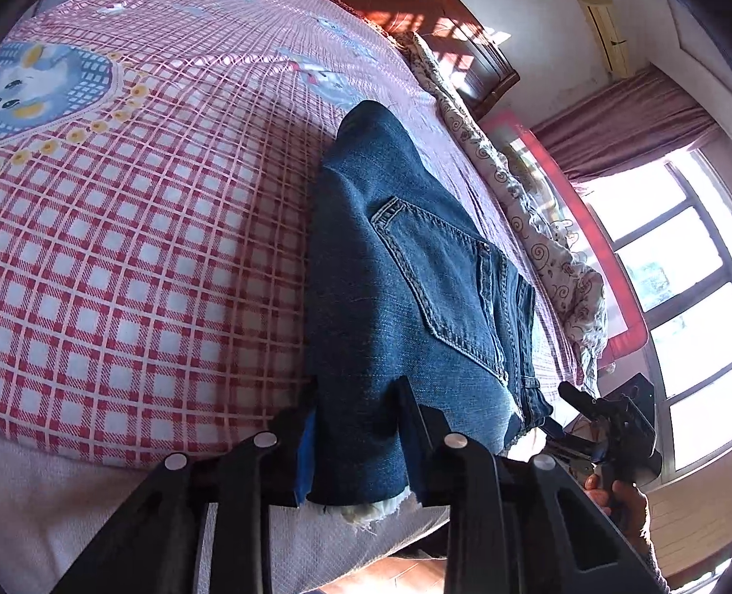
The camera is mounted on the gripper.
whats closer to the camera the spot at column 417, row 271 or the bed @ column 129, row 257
bed @ column 129, row 257
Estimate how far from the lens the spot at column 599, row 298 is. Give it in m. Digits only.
0.715
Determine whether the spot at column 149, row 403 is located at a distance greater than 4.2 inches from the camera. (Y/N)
N
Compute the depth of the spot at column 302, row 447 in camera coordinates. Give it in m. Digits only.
0.074
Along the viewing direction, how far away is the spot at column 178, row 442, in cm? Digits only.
7.3
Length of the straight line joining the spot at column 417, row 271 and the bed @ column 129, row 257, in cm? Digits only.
12.6
